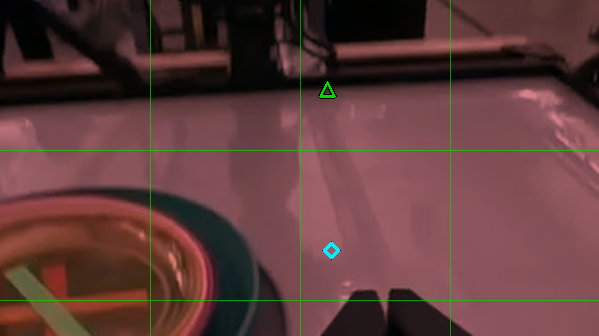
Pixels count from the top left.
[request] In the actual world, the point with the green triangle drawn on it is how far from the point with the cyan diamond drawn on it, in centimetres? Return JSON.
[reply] {"estimate_cm": 34.2}
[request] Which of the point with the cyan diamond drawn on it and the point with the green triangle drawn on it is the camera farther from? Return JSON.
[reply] {"estimate": "point with the green triangle drawn on it"}
